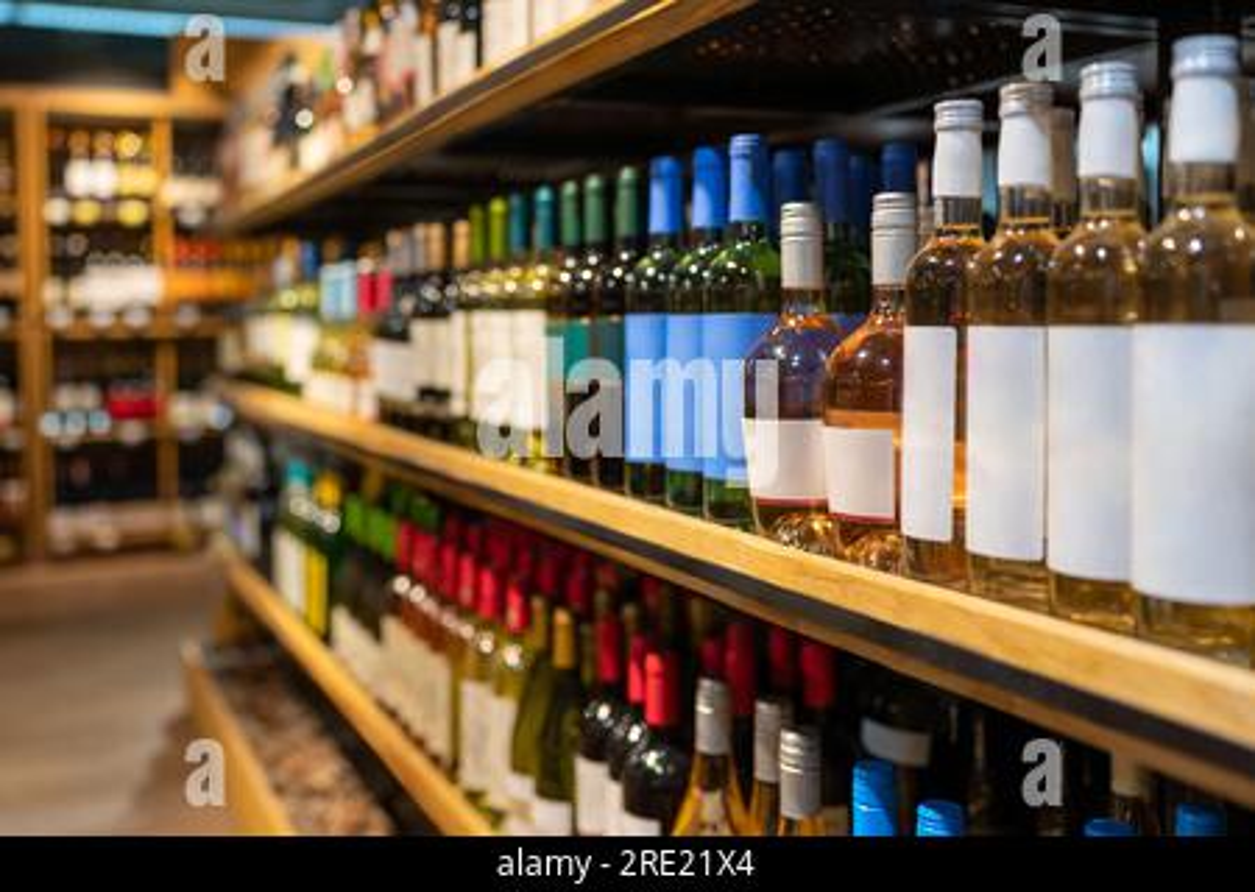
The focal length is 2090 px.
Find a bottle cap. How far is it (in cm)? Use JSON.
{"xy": [768, 740], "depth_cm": 158.6}
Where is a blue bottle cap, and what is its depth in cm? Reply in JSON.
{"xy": [748, 179], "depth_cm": 151.5}
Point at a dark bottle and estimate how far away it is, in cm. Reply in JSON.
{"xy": [737, 330], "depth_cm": 150.8}
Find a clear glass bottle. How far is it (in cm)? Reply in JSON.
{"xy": [1091, 363], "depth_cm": 116.2}
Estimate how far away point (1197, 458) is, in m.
1.108
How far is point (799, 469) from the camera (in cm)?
142.4
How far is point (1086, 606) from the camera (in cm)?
117.1
